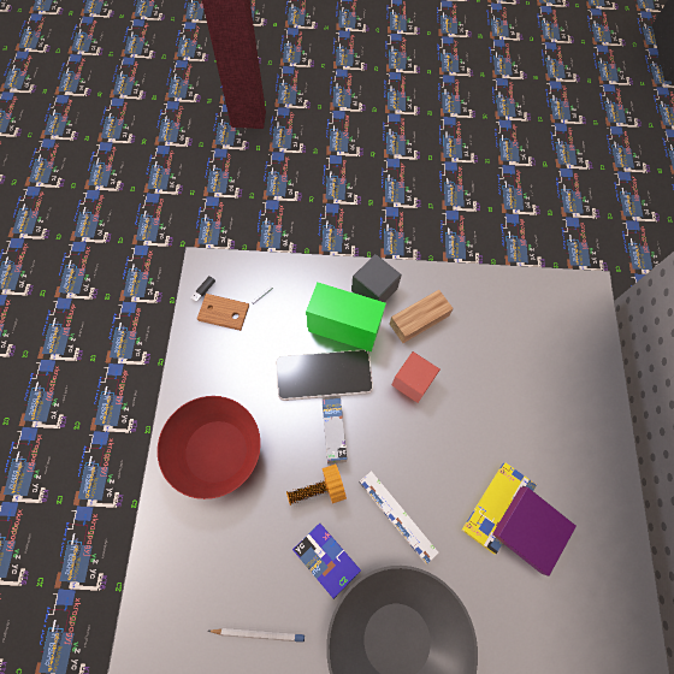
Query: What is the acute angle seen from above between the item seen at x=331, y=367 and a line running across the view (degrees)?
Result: 5
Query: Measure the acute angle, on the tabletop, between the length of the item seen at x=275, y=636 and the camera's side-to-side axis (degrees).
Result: 4
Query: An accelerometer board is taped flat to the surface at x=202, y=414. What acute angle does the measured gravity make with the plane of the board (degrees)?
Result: 32
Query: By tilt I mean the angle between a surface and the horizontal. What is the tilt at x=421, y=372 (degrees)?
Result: 0
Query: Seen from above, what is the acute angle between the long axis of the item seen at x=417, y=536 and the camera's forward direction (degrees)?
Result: 42
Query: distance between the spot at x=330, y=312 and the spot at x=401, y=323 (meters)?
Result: 0.117
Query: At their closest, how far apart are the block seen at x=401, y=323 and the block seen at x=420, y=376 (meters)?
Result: 0.029
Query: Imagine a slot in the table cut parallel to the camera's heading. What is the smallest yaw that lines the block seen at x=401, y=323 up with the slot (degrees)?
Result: 56
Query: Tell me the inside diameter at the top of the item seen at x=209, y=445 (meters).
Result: 0.133
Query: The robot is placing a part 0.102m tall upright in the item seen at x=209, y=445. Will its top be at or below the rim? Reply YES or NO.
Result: NO.
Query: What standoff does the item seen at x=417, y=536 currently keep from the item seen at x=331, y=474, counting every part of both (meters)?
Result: 0.025
